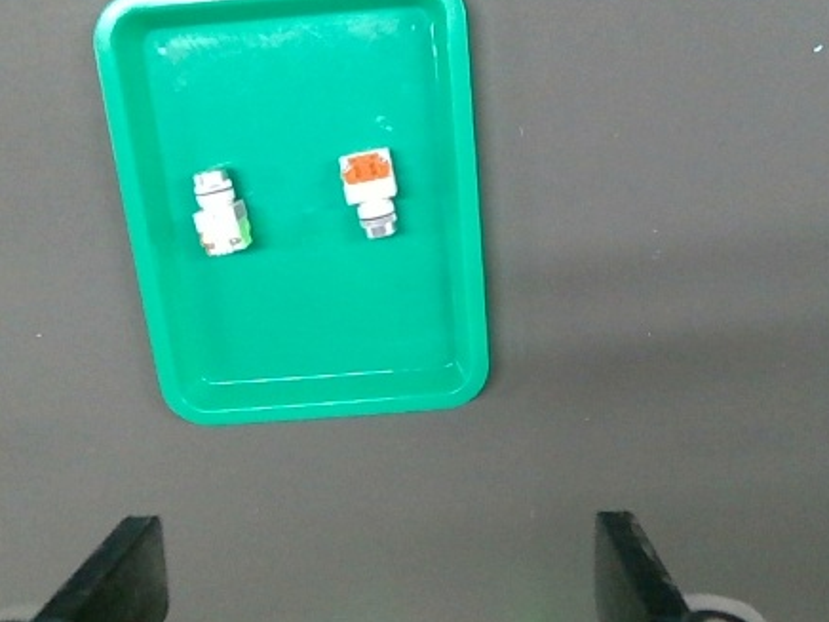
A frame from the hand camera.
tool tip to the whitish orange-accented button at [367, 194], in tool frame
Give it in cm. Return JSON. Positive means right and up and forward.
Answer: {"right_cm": -4, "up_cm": 9, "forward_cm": 39}
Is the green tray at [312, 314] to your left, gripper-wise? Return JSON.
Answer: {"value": true}
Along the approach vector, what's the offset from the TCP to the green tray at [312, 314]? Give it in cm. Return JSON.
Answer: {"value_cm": 44}
